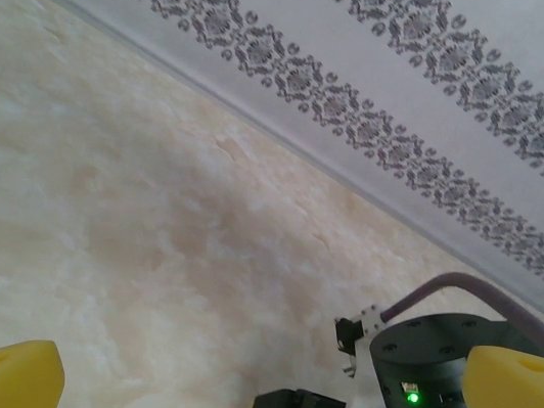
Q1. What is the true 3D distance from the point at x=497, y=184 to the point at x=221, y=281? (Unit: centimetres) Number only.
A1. 44.1

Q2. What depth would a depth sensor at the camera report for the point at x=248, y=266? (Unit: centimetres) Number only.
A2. 40.6

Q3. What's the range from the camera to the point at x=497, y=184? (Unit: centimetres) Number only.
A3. 58.9

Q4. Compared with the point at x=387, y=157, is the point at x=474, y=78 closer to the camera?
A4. yes

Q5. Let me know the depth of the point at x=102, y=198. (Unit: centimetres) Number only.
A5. 35.0

